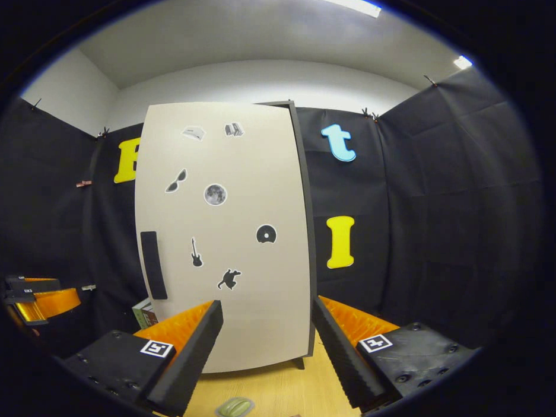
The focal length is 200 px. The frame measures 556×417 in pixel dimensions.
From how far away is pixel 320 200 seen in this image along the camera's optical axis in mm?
974

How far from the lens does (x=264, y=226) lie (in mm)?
375

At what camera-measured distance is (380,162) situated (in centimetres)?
104.7

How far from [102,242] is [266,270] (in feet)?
2.960

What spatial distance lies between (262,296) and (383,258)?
0.954m

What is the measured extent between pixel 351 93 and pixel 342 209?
3.379 feet

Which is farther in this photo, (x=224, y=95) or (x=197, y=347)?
(x=224, y=95)

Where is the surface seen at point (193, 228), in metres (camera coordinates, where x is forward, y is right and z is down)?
(0.329, -0.158, 0.042)

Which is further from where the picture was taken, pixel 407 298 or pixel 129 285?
pixel 407 298

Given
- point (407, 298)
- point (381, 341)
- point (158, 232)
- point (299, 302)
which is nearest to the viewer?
point (381, 341)

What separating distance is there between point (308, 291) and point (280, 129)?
0.427 metres

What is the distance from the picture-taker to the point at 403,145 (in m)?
0.885

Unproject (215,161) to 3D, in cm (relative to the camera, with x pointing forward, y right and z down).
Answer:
(35.8, -12.5, -11.0)

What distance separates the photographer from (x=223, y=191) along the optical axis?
0.357 m

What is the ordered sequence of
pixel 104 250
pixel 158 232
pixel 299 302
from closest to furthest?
pixel 158 232, pixel 299 302, pixel 104 250

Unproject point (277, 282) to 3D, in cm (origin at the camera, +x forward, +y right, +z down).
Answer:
(37.0, 0.1, 17.3)

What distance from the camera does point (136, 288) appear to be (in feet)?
2.181

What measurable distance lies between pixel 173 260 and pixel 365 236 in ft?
3.231

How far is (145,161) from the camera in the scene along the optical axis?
0.300 m

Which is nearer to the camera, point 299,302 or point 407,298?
point 299,302

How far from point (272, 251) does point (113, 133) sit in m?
1.205

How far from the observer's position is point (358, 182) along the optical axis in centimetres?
101.7

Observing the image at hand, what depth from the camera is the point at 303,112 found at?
1.014 m
